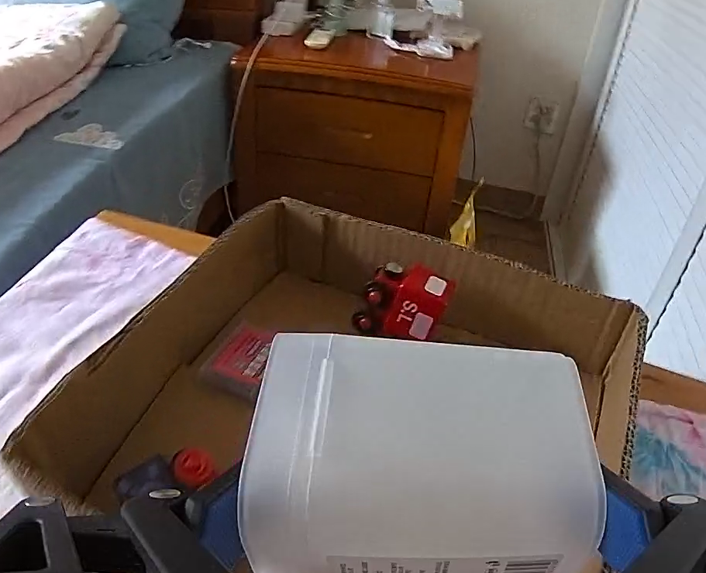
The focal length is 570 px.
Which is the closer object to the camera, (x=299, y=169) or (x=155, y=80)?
(x=155, y=80)

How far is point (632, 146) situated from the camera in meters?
1.04

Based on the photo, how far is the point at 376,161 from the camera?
1.16m

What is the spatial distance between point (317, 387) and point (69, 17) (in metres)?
1.13

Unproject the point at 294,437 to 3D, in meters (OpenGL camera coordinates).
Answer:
(-0.012, -0.031, -0.115)

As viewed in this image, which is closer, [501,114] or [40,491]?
[40,491]

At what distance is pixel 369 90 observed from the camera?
1.06 m

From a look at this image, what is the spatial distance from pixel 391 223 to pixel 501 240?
1.369 ft

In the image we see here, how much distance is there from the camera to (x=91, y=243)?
0.46 m

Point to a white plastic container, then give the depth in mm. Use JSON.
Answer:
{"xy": [423, 453], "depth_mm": 112}

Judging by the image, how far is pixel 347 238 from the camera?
382 millimetres

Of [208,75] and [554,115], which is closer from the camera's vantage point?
[208,75]

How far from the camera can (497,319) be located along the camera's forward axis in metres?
0.37

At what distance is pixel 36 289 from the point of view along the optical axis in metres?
0.41

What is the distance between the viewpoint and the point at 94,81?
3.282 feet

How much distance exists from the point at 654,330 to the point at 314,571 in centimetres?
76.4

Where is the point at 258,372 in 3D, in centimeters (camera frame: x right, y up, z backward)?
(-5.4, -4.8, -32.1)

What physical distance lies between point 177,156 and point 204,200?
0.16 m
